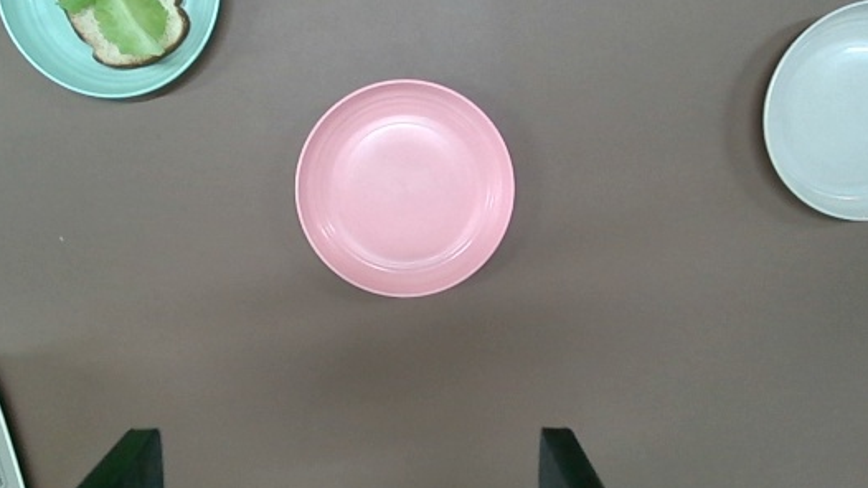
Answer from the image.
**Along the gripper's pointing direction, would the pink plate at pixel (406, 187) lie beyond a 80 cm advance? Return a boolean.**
False

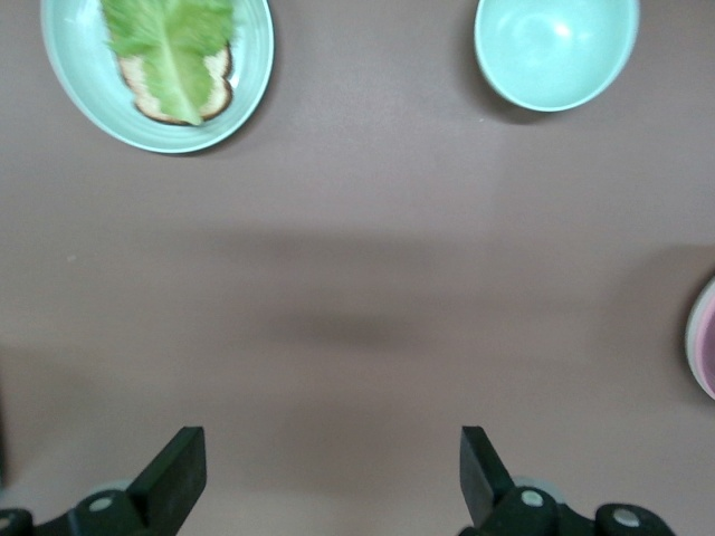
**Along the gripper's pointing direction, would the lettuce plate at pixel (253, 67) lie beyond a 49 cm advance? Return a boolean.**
False

